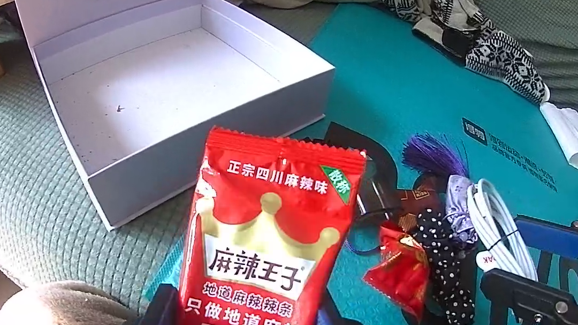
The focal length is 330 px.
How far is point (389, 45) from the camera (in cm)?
47.9
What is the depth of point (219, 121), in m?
0.26
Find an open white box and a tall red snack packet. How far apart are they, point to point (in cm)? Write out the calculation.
Open white box: pixel (161, 91), depth: about 37.8 cm
Tall red snack packet: pixel (263, 284), depth: about 10.4 cm
Gap in the image plane: about 19.1 cm
Depth gap = 37.8 - 10.4 = 27.4 cm
Total distance = sqrt(gap in the image plane^2 + depth gap^2) = sqrt(19.1^2 + 27.4^2) = 33.4 cm
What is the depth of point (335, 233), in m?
0.10
